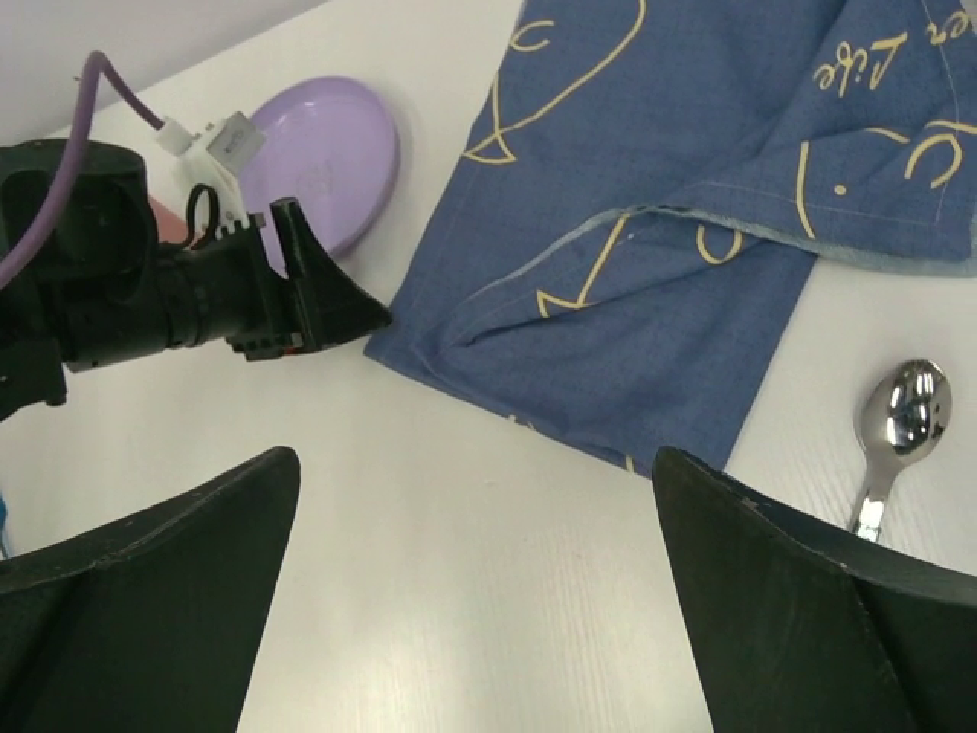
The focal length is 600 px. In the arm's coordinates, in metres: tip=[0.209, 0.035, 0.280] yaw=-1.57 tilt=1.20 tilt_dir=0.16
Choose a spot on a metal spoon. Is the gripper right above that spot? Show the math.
Metal spoon: pixel (904, 423)
Going straight down, the gripper lands at: (625, 517)
Error right in the picture ≈ 0.161 m
Error up in the picture ≈ 0.047 m
Picture right, in the arm's axes = (cos(yaw), sin(yaw)) = (cos(-1.57), sin(-1.57)) = (0.001, -1.000)
Picture up, in the arm's axes = (-sin(yaw), cos(yaw)) = (1.000, 0.001)
Move = error right × picture right + error up × picture up = 0.161 × (0.001, -1.000) + 0.047 × (1.000, 0.001) = (0.047, -0.161) m
Goal = tip + move = (0.209, 0.035) + (0.047, -0.161) = (0.256, -0.126) m
Length of the move = √(0.047² + (-0.161)²) = 0.168 m
Lined up (within 0.02 m)? 0.168 ≥ 0.02, so no
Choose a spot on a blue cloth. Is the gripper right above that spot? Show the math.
Blue cloth: pixel (605, 281)
Going straight down, the gripper lands at: (625, 517)
Error right in the picture ≈ -0.004 m
Error up in the picture ≈ 0.165 m
Picture right, in the arm's axes = (cos(yaw), sin(yaw)) = (cos(-1.57), sin(-1.57)) = (0.001, -1.000)
Picture up, in the arm's axes = (-sin(yaw), cos(yaw)) = (1.000, 0.001)
Move = error right × picture right + error up × picture up = -0.004 × (0.001, -1.000) + 0.165 × (1.000, 0.001) = (0.165, 0.004) m
Goal = tip + move = (0.209, 0.035) + (0.165, 0.004) = (0.374, 0.039) m
Length of the move = √(0.165² + 0.004²) = 0.165 m
Lined up (within 0.02 m)? 0.165 ≥ 0.02, so no
